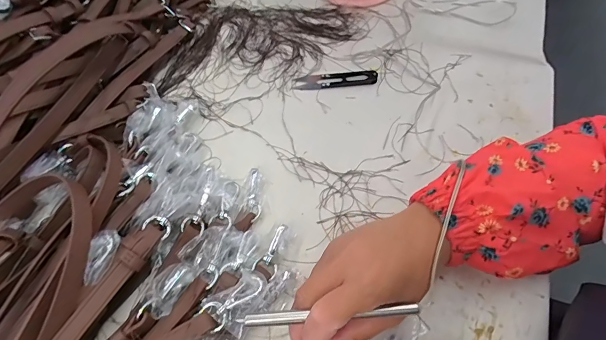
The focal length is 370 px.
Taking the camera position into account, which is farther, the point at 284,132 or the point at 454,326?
the point at 284,132

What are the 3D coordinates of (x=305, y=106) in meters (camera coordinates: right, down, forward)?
(0.003, -0.075, 0.435)

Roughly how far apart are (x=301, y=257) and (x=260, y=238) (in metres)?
0.04

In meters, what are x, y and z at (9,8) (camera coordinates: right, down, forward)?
(-0.306, -0.168, 0.388)

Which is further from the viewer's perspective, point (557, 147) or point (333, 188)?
point (333, 188)

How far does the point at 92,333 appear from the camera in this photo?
11.81 inches

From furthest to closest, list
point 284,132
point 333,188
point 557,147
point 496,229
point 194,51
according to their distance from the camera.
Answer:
point 194,51
point 284,132
point 333,188
point 557,147
point 496,229

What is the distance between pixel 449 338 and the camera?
0.30 metres

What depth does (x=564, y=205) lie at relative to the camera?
287mm

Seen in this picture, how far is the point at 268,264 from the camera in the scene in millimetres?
333

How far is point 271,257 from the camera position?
335 mm

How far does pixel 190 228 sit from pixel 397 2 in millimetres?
404

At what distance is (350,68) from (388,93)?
0.200 ft

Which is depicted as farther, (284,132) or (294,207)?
(284,132)

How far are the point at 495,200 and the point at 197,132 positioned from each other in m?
0.31

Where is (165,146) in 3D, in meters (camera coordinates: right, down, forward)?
(-0.140, -0.024, 0.377)

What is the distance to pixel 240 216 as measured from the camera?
1.192 feet

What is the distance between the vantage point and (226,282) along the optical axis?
1.040 ft

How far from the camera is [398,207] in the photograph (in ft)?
1.20

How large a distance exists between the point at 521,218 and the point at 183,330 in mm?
275

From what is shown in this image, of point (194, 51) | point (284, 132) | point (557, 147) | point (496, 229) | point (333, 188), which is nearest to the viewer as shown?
point (496, 229)

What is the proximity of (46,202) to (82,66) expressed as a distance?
0.499 feet

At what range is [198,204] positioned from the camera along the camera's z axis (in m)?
0.35
